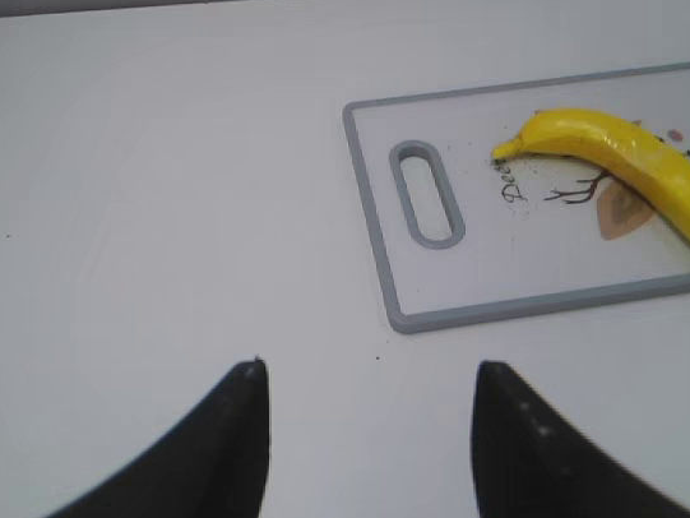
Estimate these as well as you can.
> Can you tell how far point (190, 503) is from the camera in cm?
7.3 cm
> Point (190, 503) to point (376, 360), how far in cm?
32.1 cm
> Measured from the camera, is point (509, 486) farther than point (174, 378)? (Y/N)
N
> How far from the camera would you say point (376, 360) is in cm?
39.0 cm
